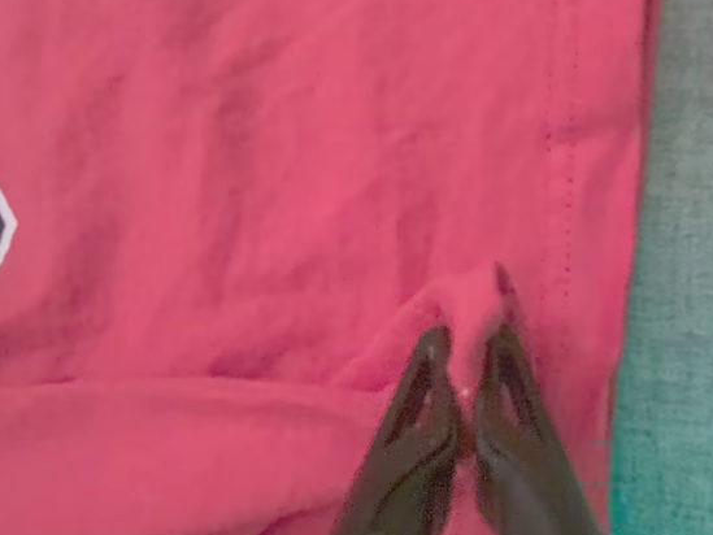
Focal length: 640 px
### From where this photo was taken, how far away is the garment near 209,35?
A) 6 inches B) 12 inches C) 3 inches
A) 6 inches

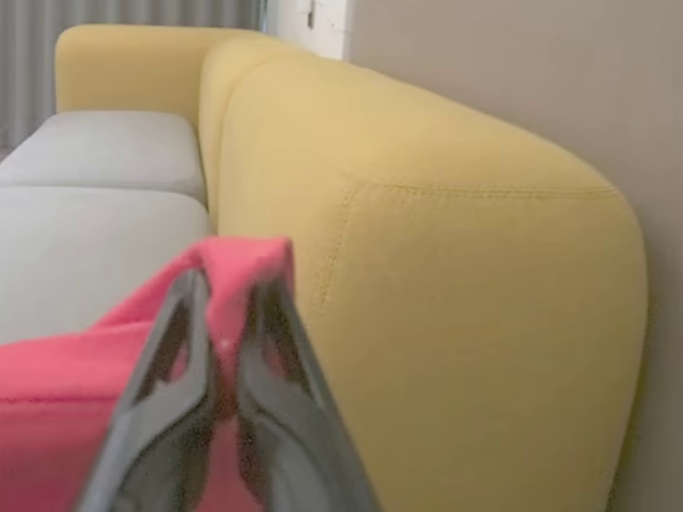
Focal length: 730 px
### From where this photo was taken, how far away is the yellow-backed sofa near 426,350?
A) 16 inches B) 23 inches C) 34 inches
B) 23 inches

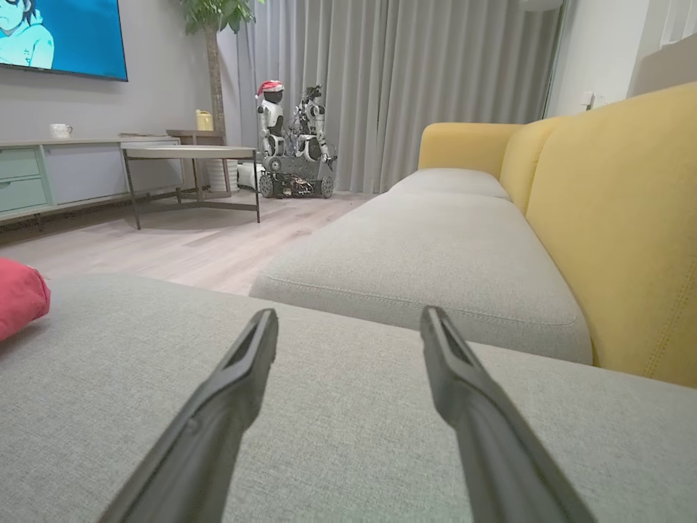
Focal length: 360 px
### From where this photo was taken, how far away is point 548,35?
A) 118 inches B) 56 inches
A) 118 inches

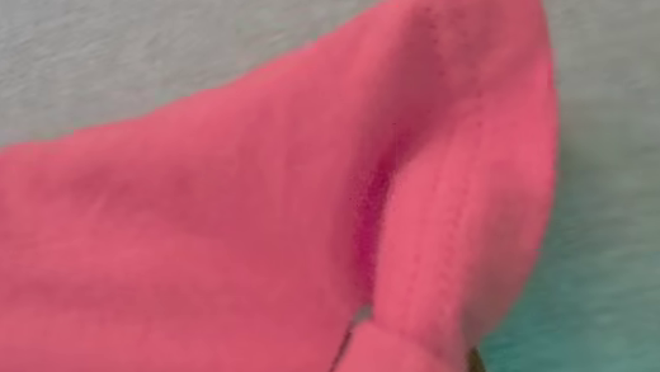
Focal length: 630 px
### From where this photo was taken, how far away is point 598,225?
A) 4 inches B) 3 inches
A) 4 inches

